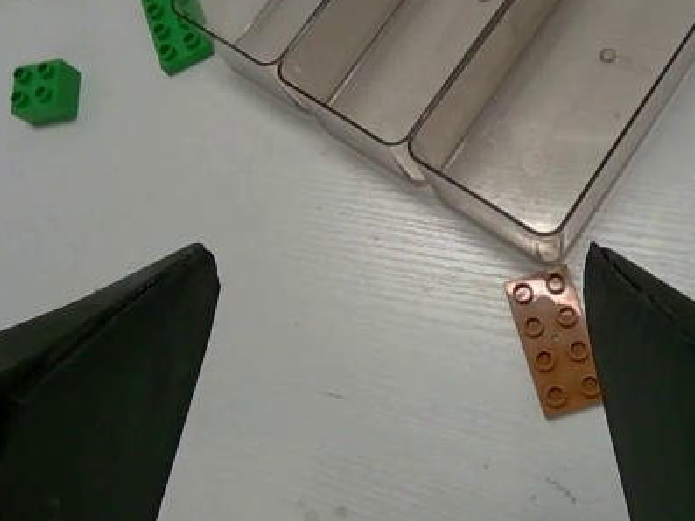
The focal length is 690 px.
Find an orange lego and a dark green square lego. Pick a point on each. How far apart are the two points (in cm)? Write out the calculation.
Orange lego: at (545, 303), depth ≈ 32.5 cm
Dark green square lego: at (48, 88), depth ≈ 40.3 cm
Gap across the image ≈ 30.3 cm
Depth gap = 40.3 - 32.5 = 7.8 cm
Distance = sqrt(gap across the image^2 + depth gap^2) = sqrt(30.3^2 + 7.8^2) = 31.3 cm
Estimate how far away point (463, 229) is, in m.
0.350
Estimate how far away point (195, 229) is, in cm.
38.0
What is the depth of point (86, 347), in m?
0.093
